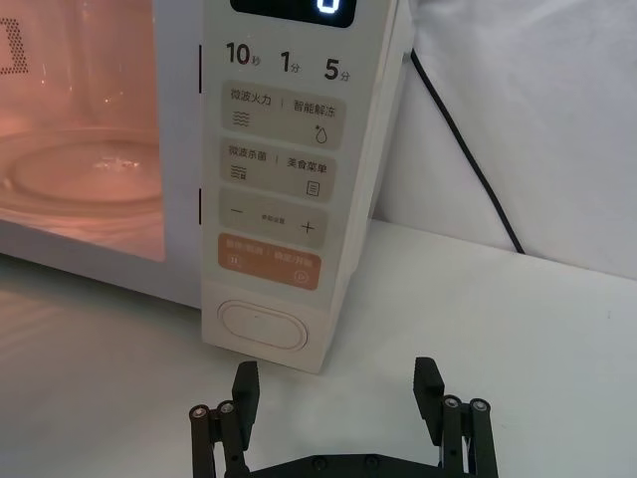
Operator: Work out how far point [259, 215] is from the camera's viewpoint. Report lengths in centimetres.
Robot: About 20.6 centimetres
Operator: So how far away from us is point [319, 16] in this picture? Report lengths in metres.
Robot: About 0.158 metres
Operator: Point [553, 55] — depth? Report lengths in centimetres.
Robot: About 38.0 centimetres
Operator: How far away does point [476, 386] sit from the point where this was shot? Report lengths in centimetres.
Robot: About 27.8 centimetres
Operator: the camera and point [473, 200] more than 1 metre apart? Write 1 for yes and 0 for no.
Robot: 0
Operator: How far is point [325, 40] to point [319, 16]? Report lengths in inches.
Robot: About 0.4 inches
